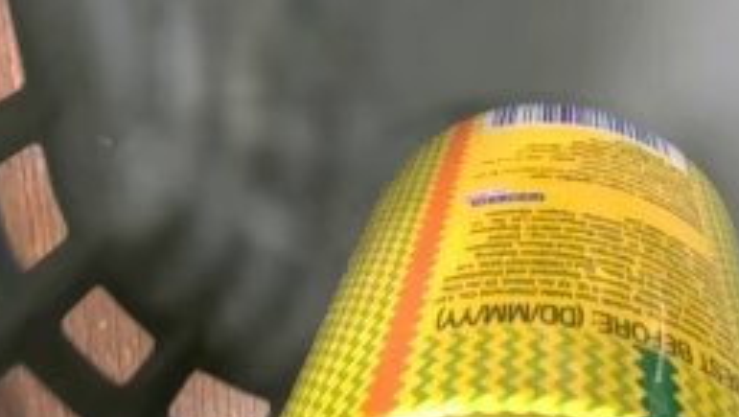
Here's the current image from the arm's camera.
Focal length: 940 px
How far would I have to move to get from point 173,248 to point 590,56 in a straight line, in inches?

distance from point 173,248 to point 590,56 is roughly 3.5 in

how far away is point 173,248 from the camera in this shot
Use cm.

Along the camera's viewing axis, point 173,248 is 19.1 cm out.

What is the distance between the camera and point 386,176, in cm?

Point 386,176 has a depth from the camera of 17.8 cm.

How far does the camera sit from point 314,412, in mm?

In this image, the depth of point 314,412 is roughly 80 mm.

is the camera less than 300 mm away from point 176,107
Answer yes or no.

yes

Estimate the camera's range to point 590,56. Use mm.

From the lens, point 590,56 is about 158 mm away.

